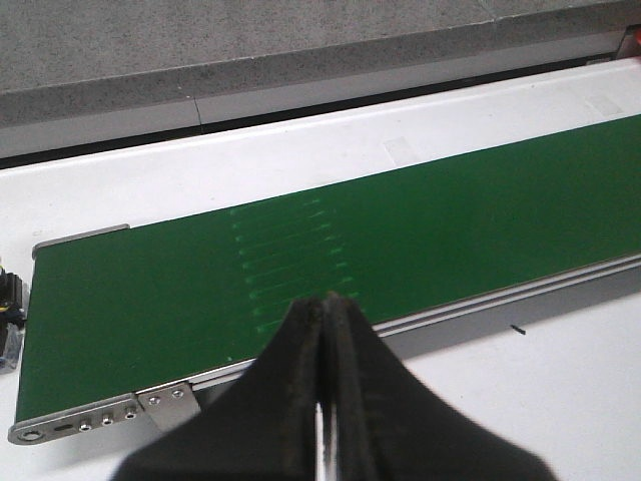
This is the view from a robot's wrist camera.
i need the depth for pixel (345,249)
Looks like 39.8 centimeters.
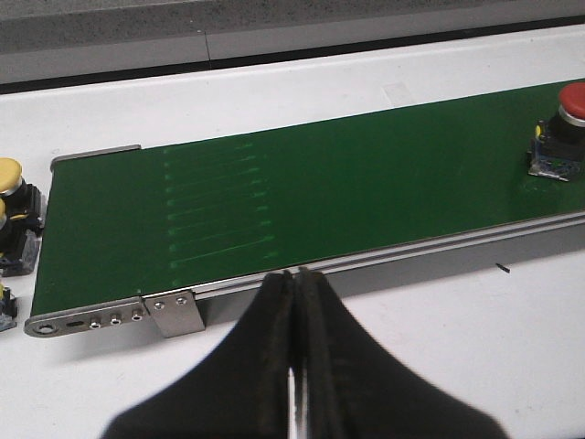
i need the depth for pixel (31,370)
Looks like 35.1 centimeters.
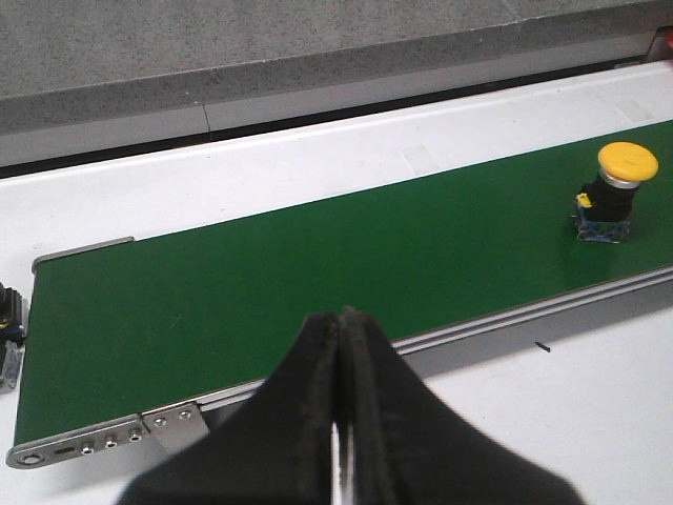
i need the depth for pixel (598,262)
Looks like 38.8 centimeters.
